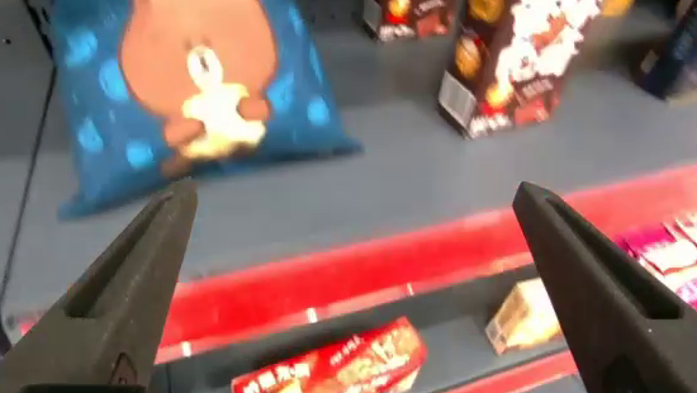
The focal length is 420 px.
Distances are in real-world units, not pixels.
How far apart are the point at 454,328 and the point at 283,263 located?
504 mm

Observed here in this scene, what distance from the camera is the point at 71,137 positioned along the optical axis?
0.233 metres

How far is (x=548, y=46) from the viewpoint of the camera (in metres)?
0.303

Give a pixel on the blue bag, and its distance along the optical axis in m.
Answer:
(198, 67), 0.219 m

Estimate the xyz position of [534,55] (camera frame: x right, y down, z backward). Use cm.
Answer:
(13.1, -10.0, -30.4)

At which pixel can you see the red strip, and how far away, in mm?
[306, 283], 255 mm

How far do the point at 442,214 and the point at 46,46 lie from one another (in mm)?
379

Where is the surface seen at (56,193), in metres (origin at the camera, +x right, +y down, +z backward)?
(-0.191, -0.002, -0.263)

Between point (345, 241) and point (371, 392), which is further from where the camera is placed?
point (371, 392)

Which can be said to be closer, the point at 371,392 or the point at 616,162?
the point at 616,162

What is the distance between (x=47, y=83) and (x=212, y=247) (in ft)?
0.792

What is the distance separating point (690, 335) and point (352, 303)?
20.7 centimetres

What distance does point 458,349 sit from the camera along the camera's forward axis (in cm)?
65.4

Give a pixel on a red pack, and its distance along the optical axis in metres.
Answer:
[331,365], 0.500 metres

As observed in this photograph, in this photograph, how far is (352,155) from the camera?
315 millimetres

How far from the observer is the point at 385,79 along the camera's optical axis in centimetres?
39.8

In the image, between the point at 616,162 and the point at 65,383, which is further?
the point at 616,162

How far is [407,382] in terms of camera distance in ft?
1.780

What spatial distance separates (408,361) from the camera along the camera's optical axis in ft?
1.683

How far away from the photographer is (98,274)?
0.082m
